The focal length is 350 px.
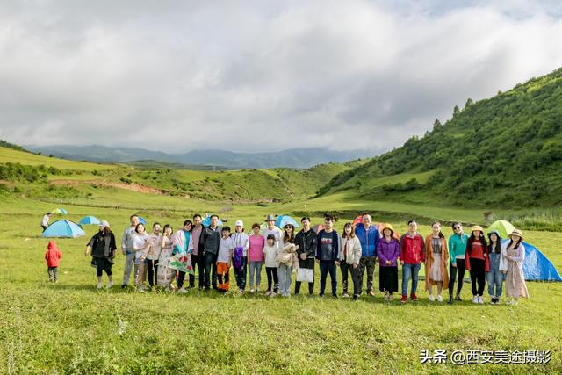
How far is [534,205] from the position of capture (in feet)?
146

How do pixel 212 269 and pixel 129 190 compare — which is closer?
pixel 212 269

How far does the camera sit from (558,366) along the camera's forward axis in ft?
19.6

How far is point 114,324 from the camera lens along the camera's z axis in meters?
7.97

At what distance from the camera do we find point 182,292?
1116 cm

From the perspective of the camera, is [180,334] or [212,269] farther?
[212,269]

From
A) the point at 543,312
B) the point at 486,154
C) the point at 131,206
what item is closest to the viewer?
the point at 543,312

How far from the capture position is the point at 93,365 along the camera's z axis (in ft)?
21.7

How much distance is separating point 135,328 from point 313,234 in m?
5.61

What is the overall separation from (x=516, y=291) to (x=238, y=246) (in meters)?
8.81

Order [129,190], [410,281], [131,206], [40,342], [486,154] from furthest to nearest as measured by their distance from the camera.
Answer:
1. [129,190]
2. [486,154]
3. [131,206]
4. [410,281]
5. [40,342]

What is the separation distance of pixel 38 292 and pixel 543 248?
79.0 ft

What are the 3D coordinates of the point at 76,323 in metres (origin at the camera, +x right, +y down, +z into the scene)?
(-4.74, 3.16, 8.09)

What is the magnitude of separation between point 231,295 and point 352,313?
13.0 ft

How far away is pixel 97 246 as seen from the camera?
1154cm

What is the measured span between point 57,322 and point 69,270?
8.34 metres

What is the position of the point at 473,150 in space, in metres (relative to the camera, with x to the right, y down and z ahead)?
(38.91, -7.44, 70.31)

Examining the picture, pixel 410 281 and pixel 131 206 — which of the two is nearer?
pixel 410 281

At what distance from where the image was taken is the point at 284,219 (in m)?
30.7

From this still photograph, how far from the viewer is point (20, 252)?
18.8 meters

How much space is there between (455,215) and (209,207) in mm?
40521

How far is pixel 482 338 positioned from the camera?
23.0 ft

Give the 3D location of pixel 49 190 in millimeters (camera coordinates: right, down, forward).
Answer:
(-38861, 442, 58500)
